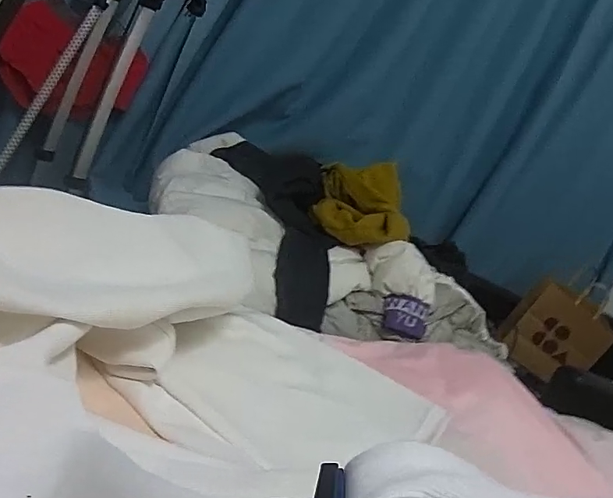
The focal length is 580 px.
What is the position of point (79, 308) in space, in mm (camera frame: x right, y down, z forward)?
(-142, 33, 348)

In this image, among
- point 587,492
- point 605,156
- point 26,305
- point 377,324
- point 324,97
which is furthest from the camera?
point 605,156

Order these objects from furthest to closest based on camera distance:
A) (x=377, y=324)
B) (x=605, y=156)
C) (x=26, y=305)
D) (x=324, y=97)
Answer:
1. (x=605, y=156)
2. (x=324, y=97)
3. (x=377, y=324)
4. (x=26, y=305)

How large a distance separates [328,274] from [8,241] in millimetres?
869

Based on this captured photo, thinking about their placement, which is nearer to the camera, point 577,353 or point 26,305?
point 26,305

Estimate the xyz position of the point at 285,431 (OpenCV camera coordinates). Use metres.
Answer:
(-0.018, 0.150, 0.471)

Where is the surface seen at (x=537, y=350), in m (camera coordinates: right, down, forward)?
(0.747, 0.314, 1.781)

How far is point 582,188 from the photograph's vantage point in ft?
6.294

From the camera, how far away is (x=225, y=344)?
0.551 metres

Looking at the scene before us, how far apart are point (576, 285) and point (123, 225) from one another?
6.354 feet

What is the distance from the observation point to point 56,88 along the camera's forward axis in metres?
1.308

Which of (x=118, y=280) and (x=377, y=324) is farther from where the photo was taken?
(x=377, y=324)

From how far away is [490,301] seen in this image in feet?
6.167

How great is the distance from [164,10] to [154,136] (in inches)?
13.31

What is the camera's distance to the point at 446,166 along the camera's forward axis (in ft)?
5.832

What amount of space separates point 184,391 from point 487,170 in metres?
1.573

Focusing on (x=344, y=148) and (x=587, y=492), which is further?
(x=344, y=148)

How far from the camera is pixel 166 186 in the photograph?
120.1 centimetres

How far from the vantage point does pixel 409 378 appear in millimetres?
657

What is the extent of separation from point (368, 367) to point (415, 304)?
0.624 m

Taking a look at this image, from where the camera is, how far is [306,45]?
154.0cm

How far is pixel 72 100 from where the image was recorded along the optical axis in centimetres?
133.0

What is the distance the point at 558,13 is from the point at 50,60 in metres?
1.510
